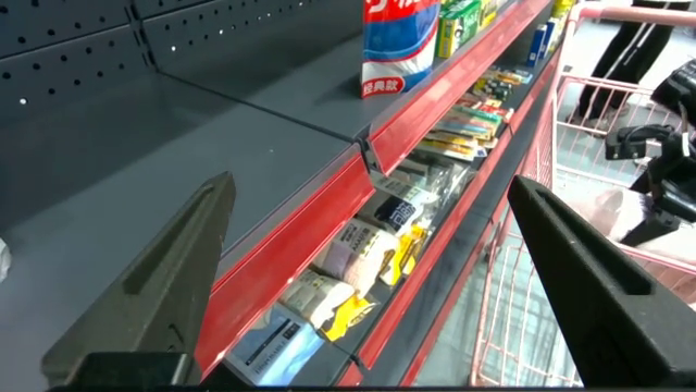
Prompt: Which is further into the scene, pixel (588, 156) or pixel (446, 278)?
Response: pixel (588, 156)

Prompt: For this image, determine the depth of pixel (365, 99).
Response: 0.35 m

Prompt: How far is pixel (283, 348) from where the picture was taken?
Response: 0.53 m

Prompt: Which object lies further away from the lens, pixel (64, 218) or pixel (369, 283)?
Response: pixel (369, 283)

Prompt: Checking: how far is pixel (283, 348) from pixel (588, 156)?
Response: 1.67 m

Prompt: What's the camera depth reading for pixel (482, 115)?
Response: 1.05 m

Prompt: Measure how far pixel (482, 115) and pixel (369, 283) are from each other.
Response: 0.67 m

